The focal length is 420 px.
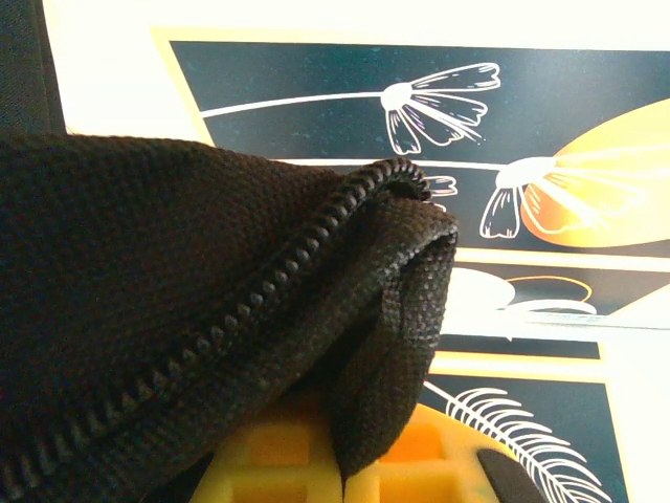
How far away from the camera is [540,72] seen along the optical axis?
29.3 centimetres

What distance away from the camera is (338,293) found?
0.198 feet

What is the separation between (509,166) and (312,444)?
1.262ft

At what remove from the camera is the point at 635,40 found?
10.45 inches

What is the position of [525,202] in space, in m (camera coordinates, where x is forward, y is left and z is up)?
(0.445, -0.207, 0.055)

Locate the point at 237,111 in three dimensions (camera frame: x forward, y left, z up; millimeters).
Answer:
(351, 81, 121)

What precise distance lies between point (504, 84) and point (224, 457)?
323 millimetres

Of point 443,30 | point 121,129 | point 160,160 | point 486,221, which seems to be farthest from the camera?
point 486,221

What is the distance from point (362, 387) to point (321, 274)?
2.0cm

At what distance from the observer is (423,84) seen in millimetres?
311

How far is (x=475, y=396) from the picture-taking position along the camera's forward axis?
2.474 ft

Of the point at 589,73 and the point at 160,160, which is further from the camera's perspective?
the point at 589,73

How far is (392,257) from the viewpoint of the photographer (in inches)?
2.35

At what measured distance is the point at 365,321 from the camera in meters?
0.065

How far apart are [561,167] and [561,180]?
0.023m

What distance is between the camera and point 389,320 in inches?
2.50

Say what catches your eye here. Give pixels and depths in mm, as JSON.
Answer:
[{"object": "black backpack", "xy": [157, 261], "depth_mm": 59}]

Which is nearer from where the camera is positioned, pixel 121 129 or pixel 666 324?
pixel 121 129
